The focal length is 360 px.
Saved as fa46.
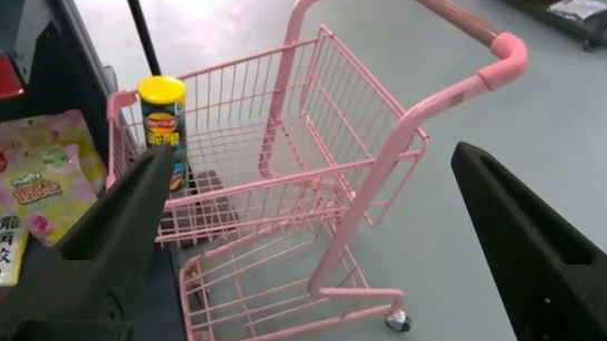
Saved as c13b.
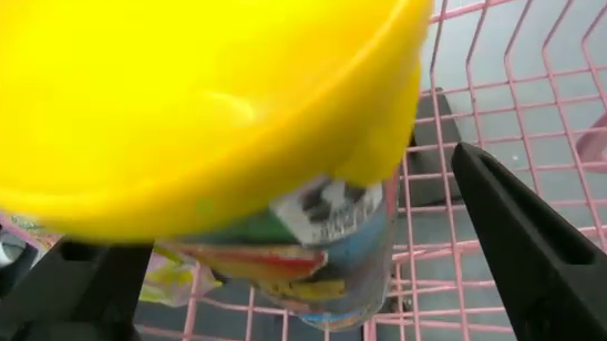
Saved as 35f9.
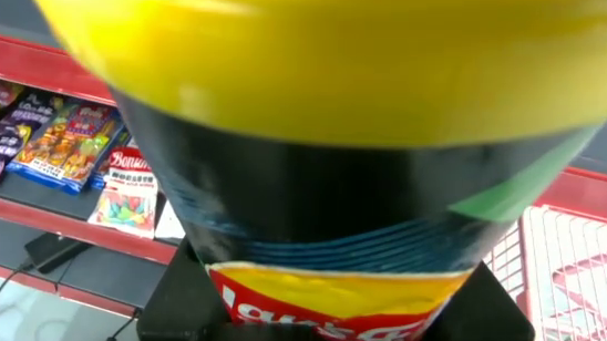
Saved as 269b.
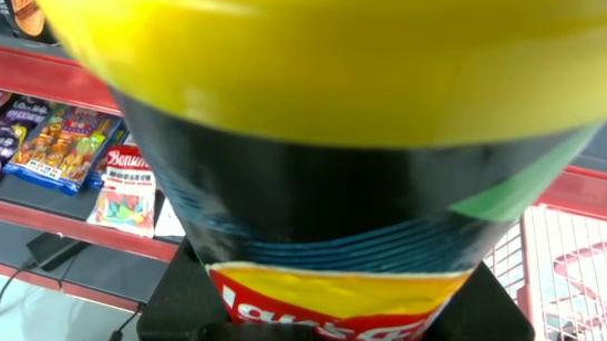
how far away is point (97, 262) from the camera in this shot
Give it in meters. 1.00
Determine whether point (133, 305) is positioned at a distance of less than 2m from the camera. yes
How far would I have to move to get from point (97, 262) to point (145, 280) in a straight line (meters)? 0.15
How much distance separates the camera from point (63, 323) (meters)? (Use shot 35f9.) 0.97
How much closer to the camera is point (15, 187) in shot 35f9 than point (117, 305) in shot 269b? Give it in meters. 0.31
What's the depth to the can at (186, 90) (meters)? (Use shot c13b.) 0.04
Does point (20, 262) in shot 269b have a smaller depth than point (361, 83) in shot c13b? no
